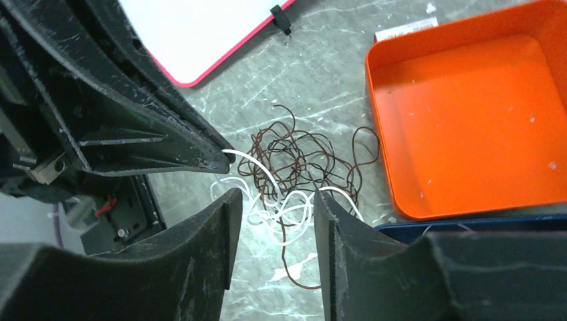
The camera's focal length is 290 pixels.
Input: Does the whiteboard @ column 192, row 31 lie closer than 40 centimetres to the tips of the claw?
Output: Yep
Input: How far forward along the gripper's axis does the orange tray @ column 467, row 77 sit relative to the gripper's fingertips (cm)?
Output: 19.5 centimetres
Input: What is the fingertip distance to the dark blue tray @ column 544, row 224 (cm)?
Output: 24.8 centimetres
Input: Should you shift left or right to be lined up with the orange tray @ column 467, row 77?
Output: Right
